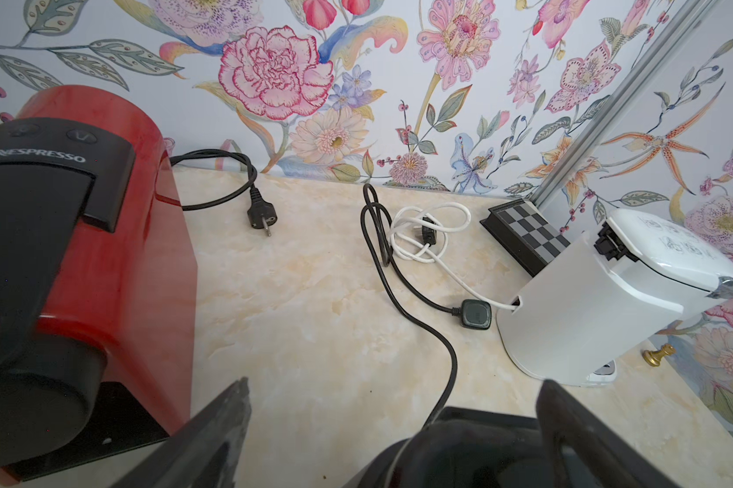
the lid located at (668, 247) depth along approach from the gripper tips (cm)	21.1
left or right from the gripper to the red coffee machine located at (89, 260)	left
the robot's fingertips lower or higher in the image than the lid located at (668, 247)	lower
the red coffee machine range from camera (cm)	14.1
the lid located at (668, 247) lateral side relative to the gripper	right
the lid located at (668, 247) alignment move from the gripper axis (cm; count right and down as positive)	(29.2, 6.7)
